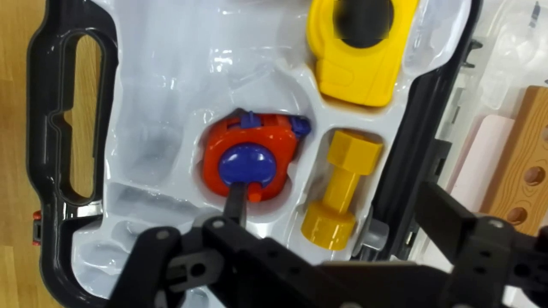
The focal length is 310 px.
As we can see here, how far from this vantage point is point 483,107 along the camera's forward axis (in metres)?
0.204

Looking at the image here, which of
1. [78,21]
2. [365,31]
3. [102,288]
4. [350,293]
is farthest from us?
[102,288]

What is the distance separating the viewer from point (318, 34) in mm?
153

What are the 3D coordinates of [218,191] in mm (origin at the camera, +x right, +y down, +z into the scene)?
(-33, 22, 189)

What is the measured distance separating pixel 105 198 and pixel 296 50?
14.4 centimetres

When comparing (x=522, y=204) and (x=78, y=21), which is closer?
(x=78, y=21)

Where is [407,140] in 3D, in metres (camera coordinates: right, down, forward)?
(0.073, -0.008, 0.172)

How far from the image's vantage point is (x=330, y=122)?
16.4 cm

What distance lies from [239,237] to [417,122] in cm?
11.9

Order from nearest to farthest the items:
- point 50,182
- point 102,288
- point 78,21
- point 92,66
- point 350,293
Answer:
1. point 350,293
2. point 78,21
3. point 50,182
4. point 102,288
5. point 92,66

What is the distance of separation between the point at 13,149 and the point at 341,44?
0.383m

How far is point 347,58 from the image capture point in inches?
6.00

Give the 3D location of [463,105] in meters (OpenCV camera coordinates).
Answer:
(0.102, -0.027, 0.169)

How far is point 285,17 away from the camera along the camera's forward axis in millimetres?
179

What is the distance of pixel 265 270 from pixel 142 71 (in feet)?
0.494

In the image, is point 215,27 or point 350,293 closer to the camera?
point 350,293

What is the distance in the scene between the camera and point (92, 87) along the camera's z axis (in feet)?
1.080

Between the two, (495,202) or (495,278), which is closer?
(495,278)

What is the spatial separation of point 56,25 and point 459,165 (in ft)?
0.851

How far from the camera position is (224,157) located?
0.581 feet

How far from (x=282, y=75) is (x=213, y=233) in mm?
95

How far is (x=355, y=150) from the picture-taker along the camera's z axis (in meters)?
0.158

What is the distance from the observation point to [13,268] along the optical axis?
1.294 ft
